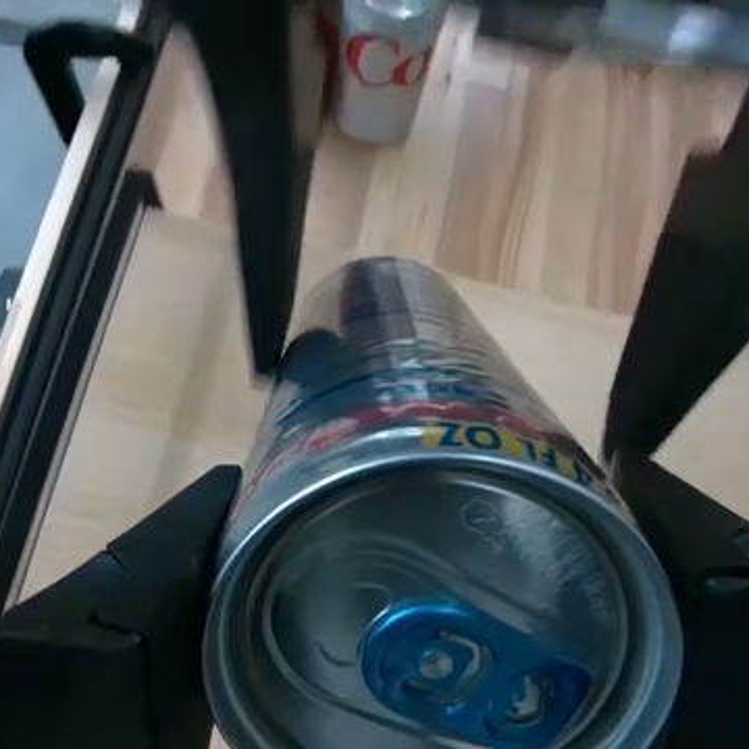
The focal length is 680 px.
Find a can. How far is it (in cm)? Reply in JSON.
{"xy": [385, 96], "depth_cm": 46.3}
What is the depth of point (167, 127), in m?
0.518
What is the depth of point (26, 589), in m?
0.282
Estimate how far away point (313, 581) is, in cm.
7.2
